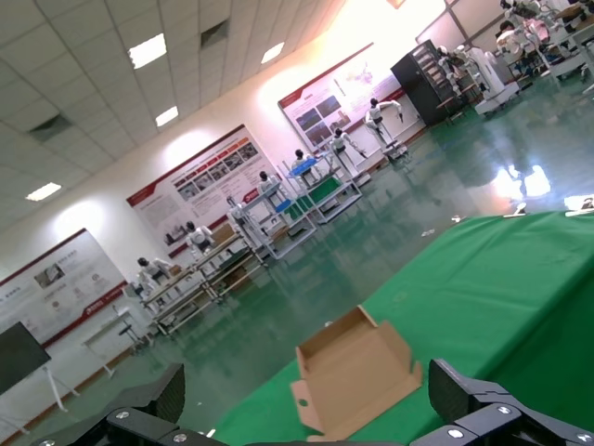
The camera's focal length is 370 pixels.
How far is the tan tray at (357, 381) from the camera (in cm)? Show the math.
Real size ≈ 29.7 cm
Edges: (297, 409), (401, 336)
Size in the image = √((401 − 297)² + (409 − 336)²) = 127 px
Depth = focal length × real size ÷ size in the image = 370 × 29.7 ÷ 127 = 86.5 cm
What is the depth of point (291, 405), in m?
0.964
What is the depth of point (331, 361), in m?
0.965
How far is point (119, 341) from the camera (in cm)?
734.1
